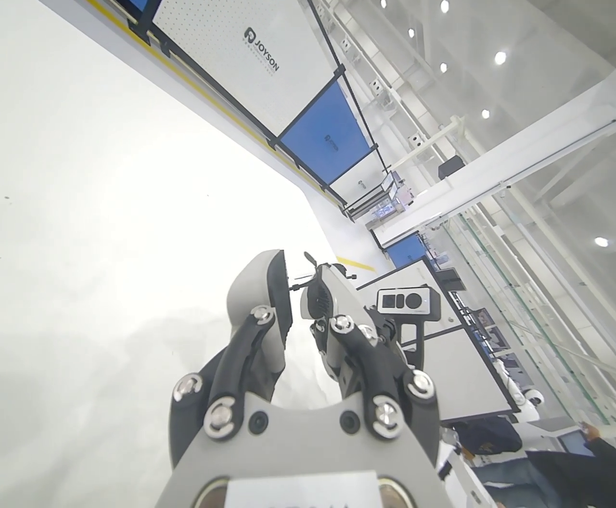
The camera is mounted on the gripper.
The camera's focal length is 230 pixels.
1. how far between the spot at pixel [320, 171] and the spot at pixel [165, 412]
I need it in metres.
Somewhere around 3.18 m.
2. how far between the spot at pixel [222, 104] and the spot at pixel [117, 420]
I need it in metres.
Somewhere around 2.35 m.
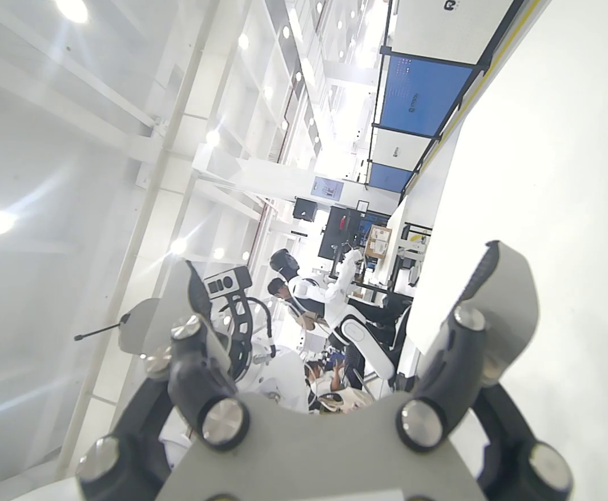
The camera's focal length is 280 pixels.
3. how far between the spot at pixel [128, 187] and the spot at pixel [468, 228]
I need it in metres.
Somewhere around 7.09 m.
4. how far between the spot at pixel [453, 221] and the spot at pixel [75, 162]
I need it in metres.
Somewhere around 6.52 m.
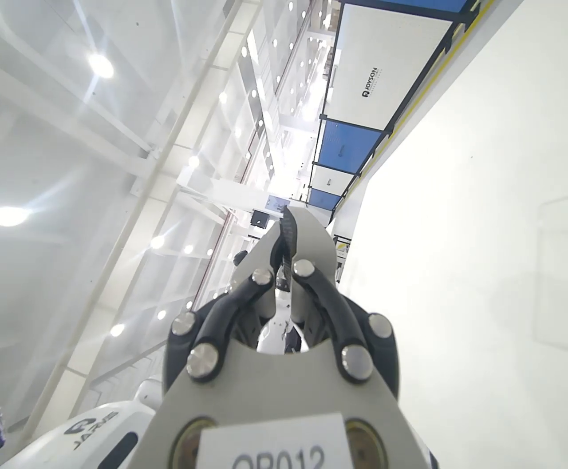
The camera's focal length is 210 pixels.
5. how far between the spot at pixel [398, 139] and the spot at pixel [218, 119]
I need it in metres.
Somewhere around 6.57 m.
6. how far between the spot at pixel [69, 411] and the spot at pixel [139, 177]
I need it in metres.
Somewhere around 6.54 m.
